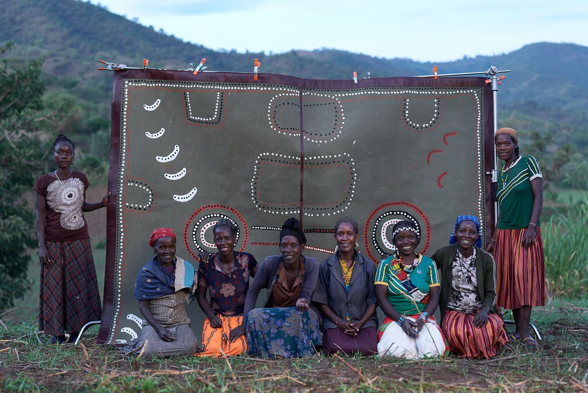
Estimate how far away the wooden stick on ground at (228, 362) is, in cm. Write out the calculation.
Endpoints: (220, 347), (236, 381)
True size ≈ 23.1 cm
Apparent size = √((236 - 220)² + (381 - 347)²) = 38 px
Focal length ≈ 530 px
Distance = focal length · true size / apparent size = 530 · 23.1 / 38 = 322.2 cm
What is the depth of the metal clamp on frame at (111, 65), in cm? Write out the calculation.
Endpoints: (98, 60), (127, 68)
True size ≈ 25.0 cm
Apparent size = √((127 - 98)² + (68 - 60)²) = 30 px
Distance = focal length · true size / apparent size = 530 · 25.0 / 30 = 441.7 cm
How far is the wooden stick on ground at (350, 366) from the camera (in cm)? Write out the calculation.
Endpoints: (333, 353), (367, 381)
True size ≈ 25.9 cm
Apparent size = √((367 - 333)² + (381 - 353)²) = 44 px
Distance = focal length · true size / apparent size = 530 · 25.9 / 44 = 312.0 cm
